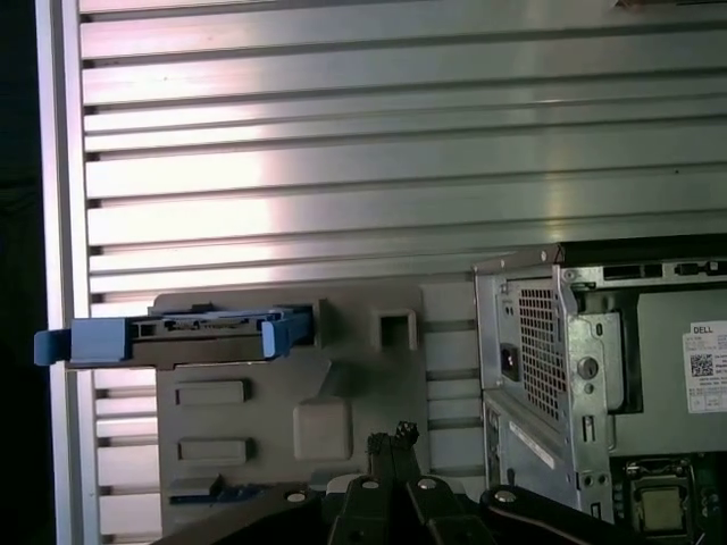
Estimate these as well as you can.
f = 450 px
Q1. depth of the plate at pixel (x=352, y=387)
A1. ~36.2 cm.

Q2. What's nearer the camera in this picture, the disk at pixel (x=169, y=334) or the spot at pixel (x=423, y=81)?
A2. The disk at pixel (x=169, y=334).

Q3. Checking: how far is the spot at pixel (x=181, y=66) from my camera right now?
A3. ~37.6 cm.

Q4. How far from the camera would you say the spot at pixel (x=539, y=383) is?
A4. ~27.3 cm.

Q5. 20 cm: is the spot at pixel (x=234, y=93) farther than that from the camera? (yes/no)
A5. Yes.

